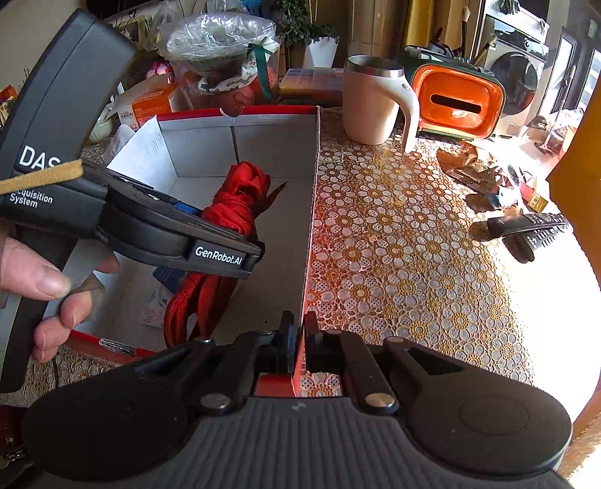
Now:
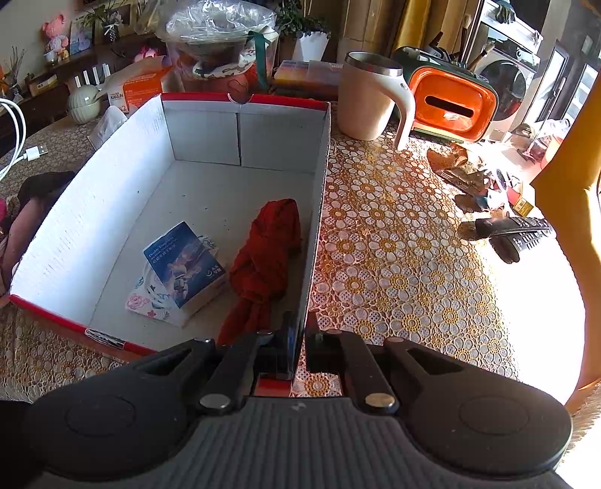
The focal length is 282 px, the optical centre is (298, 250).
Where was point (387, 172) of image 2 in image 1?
[395, 176]
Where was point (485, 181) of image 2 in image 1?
[497, 178]
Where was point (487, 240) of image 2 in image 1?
[500, 239]
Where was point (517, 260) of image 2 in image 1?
[532, 258]
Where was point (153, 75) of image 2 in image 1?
[160, 93]
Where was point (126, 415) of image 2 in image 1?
on the gripper
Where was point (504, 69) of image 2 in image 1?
[514, 61]
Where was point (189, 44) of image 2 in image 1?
[191, 61]
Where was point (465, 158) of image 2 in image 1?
[474, 156]
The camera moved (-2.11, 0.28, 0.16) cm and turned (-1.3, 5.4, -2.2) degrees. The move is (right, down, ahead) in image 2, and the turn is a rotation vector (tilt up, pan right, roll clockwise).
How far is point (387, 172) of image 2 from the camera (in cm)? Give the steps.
In image 1: (395, 176)
Lens distortion: too large to triangulate
Depth by eye ≈ 37.3 cm
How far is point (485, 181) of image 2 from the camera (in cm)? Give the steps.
In image 1: (497, 178)
Lens distortion: too large to triangulate
Depth by eye ≈ 35.5 cm
